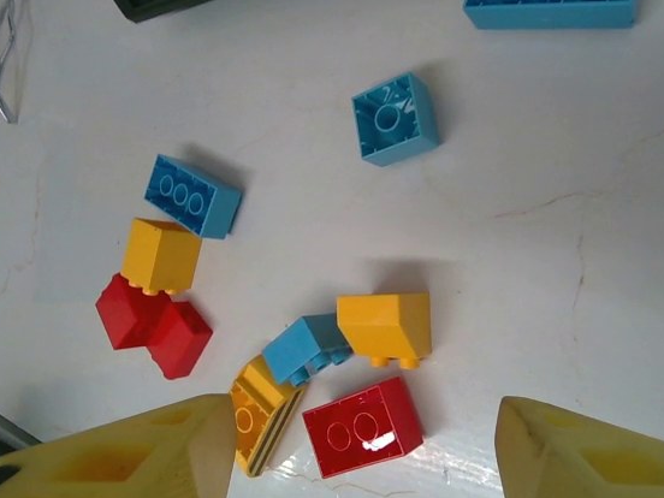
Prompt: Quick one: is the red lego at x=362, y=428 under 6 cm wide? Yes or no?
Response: Yes.

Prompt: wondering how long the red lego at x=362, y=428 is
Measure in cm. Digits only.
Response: 5

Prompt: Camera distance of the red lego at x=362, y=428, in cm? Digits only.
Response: 21

